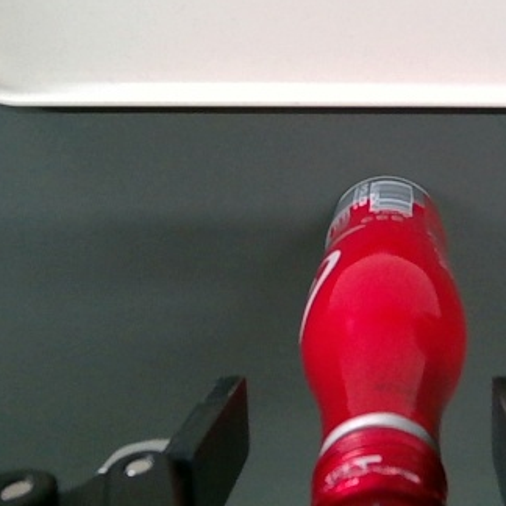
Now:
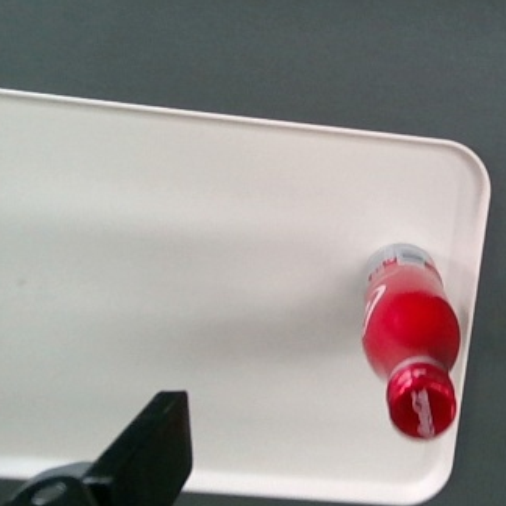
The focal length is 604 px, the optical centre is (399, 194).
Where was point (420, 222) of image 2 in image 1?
out of view
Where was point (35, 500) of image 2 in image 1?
on the gripper
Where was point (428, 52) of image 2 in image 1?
out of view
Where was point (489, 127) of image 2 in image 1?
out of view
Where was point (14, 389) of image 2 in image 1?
out of view
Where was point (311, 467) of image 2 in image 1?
out of view
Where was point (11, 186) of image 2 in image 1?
out of view
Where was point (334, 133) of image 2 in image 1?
out of view
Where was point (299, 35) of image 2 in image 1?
out of view
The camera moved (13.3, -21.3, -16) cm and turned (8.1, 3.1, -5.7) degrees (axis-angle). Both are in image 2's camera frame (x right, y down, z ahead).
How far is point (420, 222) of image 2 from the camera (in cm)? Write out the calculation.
In image 1: out of view, so can't triangulate
Depth by eye ≈ 42.0 cm
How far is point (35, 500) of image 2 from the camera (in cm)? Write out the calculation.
In image 1: it moves with the camera, so can't triangulate
Depth by eye ≈ 9.5 cm
